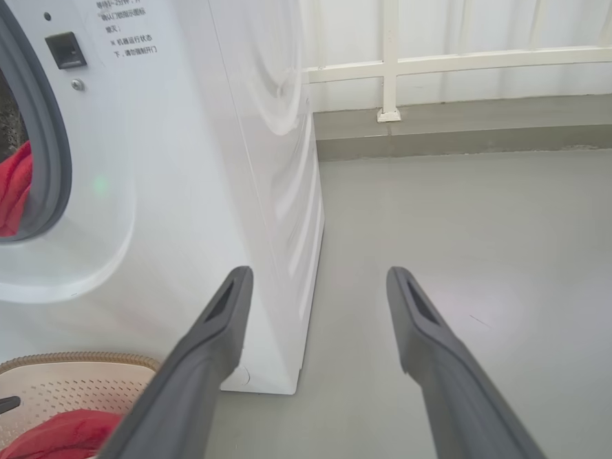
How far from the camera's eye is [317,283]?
2.240ft

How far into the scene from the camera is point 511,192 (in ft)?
2.79

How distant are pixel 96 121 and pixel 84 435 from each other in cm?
35.8

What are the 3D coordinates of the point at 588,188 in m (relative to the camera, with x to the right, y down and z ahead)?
(0.695, -0.101, 0.817)

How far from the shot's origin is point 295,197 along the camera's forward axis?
0.50 meters

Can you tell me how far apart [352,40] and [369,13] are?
3.42 inches

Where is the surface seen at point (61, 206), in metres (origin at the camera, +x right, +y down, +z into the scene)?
(-0.241, -0.023, 0.330)

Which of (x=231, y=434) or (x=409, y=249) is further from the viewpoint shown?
(x=409, y=249)

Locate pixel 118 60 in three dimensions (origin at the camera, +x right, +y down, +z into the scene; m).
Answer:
(-0.120, -0.108, 0.220)

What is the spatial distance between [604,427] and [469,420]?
1.784 ft

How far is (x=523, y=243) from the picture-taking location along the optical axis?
69.9 cm

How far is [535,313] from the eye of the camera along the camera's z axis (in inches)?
21.94

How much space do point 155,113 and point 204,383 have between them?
22.1cm

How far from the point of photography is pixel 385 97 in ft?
3.66

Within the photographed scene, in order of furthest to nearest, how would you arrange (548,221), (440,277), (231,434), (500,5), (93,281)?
(500,5)
(548,221)
(440,277)
(231,434)
(93,281)

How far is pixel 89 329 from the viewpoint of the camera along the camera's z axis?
42.5cm

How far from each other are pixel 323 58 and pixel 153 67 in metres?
1.03

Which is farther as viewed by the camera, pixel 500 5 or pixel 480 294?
pixel 500 5

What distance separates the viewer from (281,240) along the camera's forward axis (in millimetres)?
415

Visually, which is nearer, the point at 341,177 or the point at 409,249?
the point at 409,249

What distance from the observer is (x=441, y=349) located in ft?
0.24

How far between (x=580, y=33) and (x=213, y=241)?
126.5 centimetres

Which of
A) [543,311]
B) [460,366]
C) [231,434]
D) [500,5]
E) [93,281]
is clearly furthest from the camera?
[500,5]
